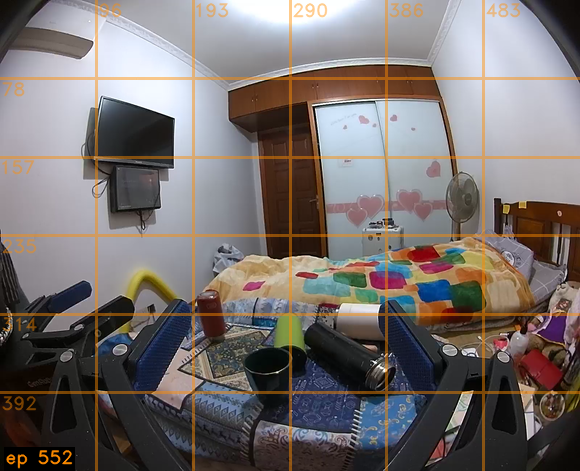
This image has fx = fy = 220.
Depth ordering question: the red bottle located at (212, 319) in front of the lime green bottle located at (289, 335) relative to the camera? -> No.
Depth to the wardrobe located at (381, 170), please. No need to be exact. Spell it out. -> Two hundred seven centimetres.
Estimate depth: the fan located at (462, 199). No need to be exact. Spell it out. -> One hundred thirty-nine centimetres.
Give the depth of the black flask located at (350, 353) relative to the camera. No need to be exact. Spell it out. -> Thirty-four centimetres.
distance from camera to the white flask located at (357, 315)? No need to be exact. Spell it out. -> Forty-five centimetres.
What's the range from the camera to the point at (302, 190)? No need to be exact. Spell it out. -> Two hundred ninety-five centimetres.
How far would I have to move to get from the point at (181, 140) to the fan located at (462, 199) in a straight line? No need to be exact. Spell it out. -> Two hundred forty-six centimetres.
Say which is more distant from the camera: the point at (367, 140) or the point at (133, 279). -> The point at (367, 140).
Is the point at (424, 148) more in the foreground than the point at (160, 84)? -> No.
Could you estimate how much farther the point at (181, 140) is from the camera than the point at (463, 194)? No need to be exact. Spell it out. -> Thirty-one centimetres.
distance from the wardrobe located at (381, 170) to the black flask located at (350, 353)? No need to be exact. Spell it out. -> Two hundred fourteen centimetres.
